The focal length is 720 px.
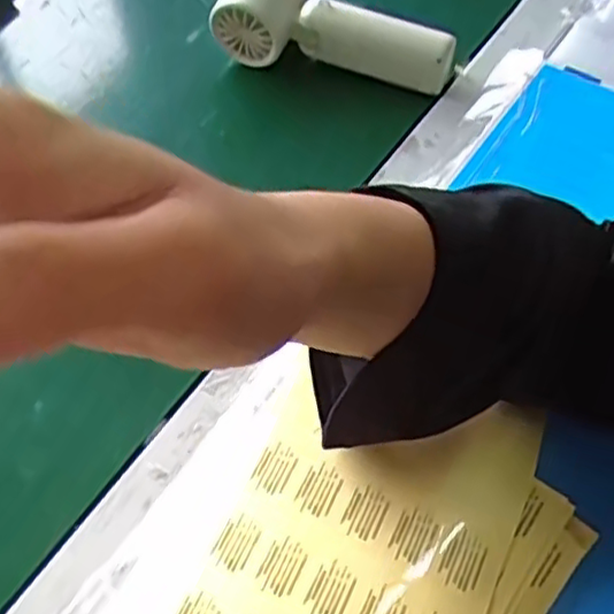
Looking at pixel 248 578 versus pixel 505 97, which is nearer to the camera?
pixel 248 578

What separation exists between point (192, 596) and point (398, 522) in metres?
0.09

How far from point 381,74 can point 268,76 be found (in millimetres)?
87

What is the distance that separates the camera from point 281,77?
529 millimetres

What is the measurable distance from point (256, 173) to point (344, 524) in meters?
0.29

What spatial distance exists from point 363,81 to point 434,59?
0.200 ft

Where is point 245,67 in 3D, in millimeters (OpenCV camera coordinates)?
(-45, -174, 522)

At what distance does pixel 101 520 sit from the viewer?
356 mm

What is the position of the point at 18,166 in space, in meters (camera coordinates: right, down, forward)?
(-0.049, -0.024, 0.122)

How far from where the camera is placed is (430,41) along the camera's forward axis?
0.46m

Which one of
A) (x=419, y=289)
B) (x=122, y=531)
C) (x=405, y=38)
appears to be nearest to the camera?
(x=419, y=289)

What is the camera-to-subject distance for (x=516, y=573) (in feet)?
1.04

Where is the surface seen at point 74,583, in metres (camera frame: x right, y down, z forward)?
(-0.112, 0.133, 0.346)

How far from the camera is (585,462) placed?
0.33 m

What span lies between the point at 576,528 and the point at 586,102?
0.29 metres

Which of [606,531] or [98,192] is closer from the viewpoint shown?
[98,192]

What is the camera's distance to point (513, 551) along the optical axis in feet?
1.05

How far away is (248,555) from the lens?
1.035 ft

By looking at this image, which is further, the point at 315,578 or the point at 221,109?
the point at 221,109

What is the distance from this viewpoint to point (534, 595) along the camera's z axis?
31.5 cm

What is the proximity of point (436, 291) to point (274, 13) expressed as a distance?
317mm

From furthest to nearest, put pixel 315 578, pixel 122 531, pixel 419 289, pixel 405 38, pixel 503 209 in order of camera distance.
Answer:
pixel 405 38 > pixel 122 531 > pixel 315 578 > pixel 503 209 > pixel 419 289

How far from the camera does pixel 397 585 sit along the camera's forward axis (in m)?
0.31
